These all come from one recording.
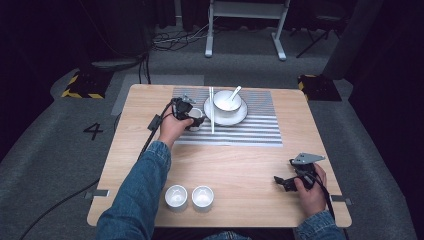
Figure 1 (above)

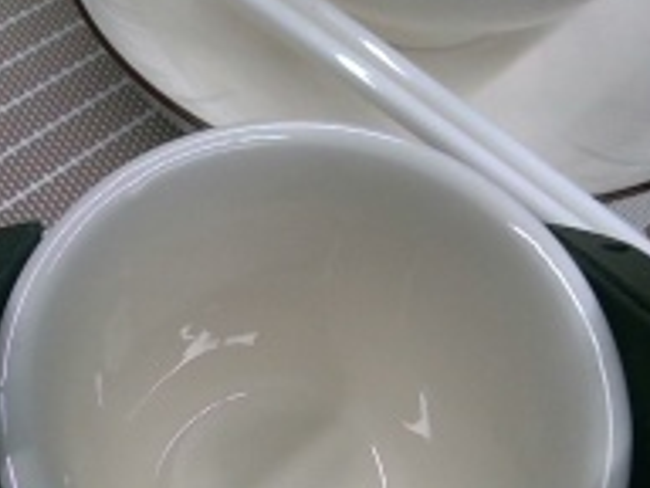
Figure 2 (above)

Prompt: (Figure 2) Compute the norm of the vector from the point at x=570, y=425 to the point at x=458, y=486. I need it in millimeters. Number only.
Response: 19

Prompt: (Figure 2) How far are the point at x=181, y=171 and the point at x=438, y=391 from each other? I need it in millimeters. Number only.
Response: 47

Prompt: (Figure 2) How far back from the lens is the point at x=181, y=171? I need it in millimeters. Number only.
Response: 93

